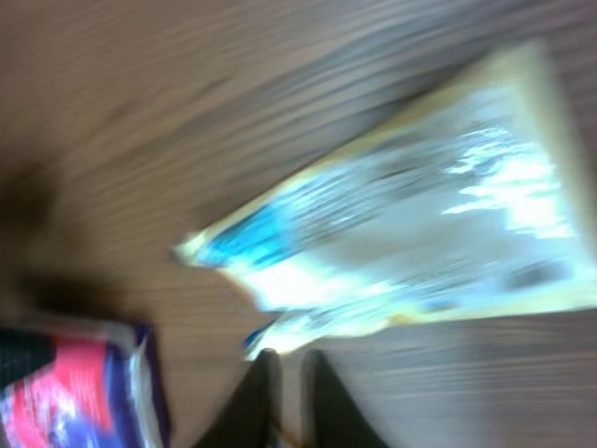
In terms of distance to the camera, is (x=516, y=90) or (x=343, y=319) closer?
(x=516, y=90)

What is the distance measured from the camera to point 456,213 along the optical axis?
8.94 inches

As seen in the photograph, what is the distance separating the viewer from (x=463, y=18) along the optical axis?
0.642 ft

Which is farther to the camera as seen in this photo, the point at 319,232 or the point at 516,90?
the point at 319,232

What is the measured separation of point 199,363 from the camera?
12.63 inches

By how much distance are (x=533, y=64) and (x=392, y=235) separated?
0.362 ft

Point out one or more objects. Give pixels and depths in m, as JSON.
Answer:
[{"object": "bag", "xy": [443, 224], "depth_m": 0.230}]

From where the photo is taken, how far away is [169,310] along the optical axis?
31.0cm

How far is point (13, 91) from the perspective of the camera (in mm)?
276

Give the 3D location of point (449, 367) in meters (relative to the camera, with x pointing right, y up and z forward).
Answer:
(0.098, -0.093, 0.264)

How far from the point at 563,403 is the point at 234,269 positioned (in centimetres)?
22.4

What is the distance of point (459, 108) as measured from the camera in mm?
210

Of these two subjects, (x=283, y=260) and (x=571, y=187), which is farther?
(x=283, y=260)

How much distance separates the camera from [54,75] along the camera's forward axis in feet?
0.86

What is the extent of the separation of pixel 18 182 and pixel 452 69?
312 millimetres

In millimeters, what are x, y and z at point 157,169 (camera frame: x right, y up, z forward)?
(-94, 36, 268)

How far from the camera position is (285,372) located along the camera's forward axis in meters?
0.30

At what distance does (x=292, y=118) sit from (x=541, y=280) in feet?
0.55
